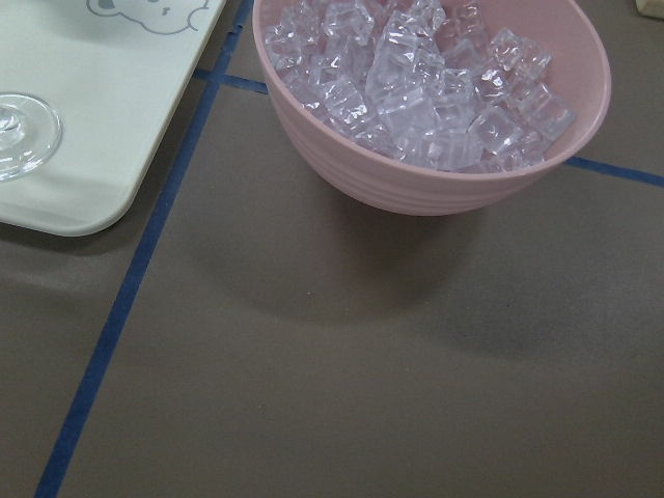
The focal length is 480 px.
more distant: the spot at pixel column 583, row 163 or the spot at pixel column 250, row 479	spot at pixel column 583, row 163
the spot at pixel column 451, row 441 distance to camera (cm)	26.4
the spot at pixel column 504, row 193 to the spot at pixel column 459, row 359 dist (cm)	10.1
the spot at pixel column 459, row 359 or the spot at pixel column 126, row 426 farther away	spot at pixel column 459, row 359
dist the spot at pixel column 250, row 479 to the spot at pixel column 583, row 163 (cm)	32.1
the spot at pixel column 245, row 166 z distance from camera (cm)	32.6
